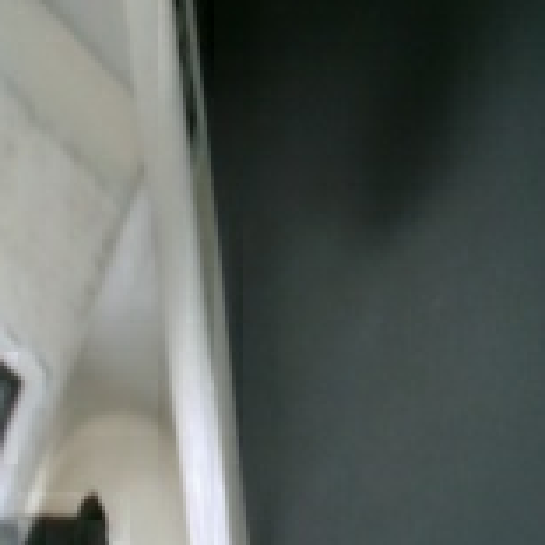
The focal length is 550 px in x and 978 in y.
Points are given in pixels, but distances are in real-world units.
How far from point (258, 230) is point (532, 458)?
7.5 centimetres

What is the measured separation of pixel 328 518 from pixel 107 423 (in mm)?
52

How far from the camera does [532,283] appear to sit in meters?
0.124

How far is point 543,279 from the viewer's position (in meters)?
0.124

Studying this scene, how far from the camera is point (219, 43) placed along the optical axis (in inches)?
4.34

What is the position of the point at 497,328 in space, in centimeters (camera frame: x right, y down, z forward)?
(5.2, 0.7, 12.6)

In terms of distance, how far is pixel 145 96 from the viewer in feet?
0.268

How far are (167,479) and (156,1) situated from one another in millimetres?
57

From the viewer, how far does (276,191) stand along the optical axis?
0.382 feet

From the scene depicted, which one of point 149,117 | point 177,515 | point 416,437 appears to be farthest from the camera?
point 416,437

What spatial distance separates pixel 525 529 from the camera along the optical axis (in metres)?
0.137

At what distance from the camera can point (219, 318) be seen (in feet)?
0.394

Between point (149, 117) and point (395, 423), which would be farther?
point (395, 423)

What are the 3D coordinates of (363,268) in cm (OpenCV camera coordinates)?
(2.0, 0.0, 12.1)

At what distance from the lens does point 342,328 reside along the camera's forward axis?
12.3 cm

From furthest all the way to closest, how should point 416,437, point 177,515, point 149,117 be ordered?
point 416,437 > point 177,515 > point 149,117

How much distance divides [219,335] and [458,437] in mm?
58

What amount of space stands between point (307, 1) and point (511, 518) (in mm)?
87

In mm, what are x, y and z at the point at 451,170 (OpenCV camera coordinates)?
(39, -12, 118)

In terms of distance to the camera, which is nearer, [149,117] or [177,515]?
[149,117]

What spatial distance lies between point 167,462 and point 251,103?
4.5 cm

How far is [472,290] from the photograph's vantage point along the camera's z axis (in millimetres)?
124
